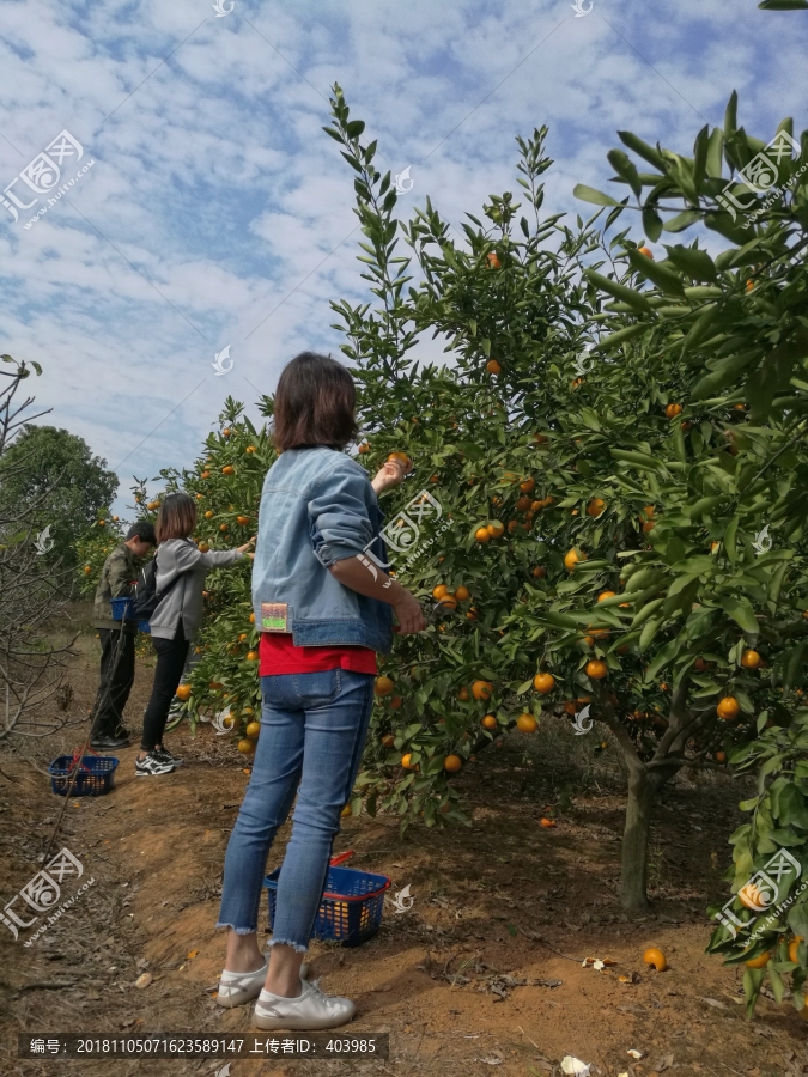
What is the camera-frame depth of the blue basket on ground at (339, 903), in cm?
250.6
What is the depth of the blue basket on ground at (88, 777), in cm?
455.9
